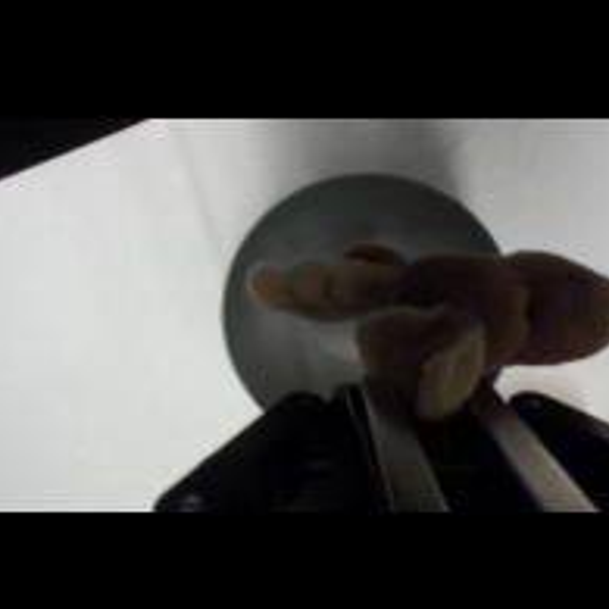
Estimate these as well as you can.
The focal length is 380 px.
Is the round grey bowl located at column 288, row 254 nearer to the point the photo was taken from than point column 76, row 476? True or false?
True.
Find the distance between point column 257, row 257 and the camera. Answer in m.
Around 0.24 meters.
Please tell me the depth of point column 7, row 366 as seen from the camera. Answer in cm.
Around 34 centimeters.
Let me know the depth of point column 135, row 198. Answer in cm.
Around 29 centimeters.
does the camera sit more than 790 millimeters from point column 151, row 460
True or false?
False.
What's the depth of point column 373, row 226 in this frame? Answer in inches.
Around 10 inches.
